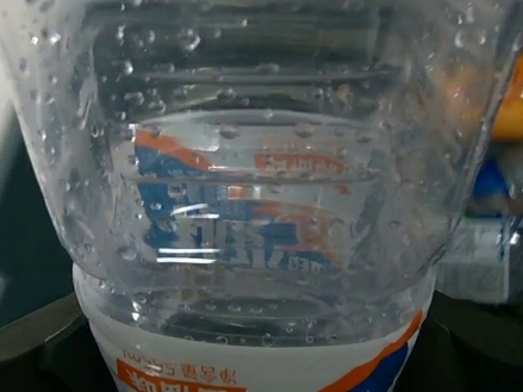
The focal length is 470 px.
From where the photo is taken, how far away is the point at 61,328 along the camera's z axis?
87 millimetres

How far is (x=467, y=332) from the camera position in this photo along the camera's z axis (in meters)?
0.081

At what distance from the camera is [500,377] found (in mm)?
64

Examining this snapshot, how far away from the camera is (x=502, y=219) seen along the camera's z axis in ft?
0.964

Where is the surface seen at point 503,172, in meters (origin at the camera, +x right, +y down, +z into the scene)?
(0.176, -0.017, 0.338)

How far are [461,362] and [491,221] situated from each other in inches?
9.62

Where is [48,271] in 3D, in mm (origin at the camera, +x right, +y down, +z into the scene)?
(-108, 38, 237)

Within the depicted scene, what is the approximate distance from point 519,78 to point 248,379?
1.072ft

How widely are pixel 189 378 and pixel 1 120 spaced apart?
0.800 m

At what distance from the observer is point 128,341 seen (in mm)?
80

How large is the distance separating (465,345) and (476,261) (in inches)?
9.42

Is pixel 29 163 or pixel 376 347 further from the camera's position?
pixel 29 163

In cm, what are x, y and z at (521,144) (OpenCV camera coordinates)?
(19.0, -3.8, 34.0)

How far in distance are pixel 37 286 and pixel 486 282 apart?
25.8 centimetres

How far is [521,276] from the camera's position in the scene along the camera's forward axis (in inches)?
11.36

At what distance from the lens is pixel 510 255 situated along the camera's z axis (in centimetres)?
28.8

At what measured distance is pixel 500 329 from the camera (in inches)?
3.30

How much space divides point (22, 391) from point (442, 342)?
2.80 inches

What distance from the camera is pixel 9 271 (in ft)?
0.720
